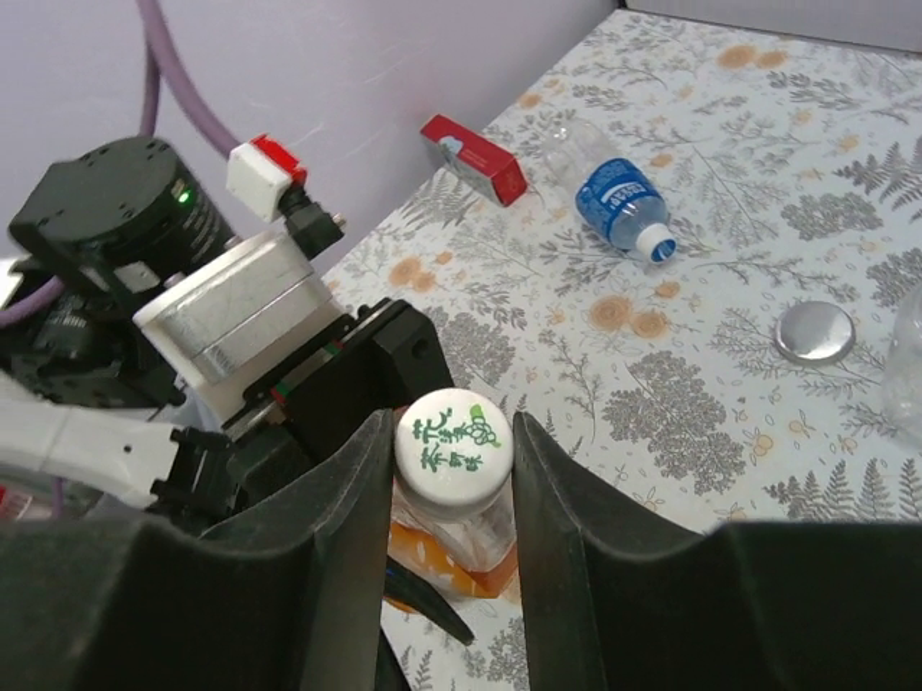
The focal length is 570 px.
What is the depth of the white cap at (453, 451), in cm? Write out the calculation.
Physical size ≈ 3.1 cm
Edge pixels: (453, 389), (453, 520)
Size in pixels = 520 - 389 = 131 px
Depth = focal length × physical size / size in pixels = 570 × 3.1 / 131 = 13.5 cm
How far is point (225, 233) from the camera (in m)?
0.23
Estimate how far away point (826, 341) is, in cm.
41.9
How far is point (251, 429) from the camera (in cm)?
19.2
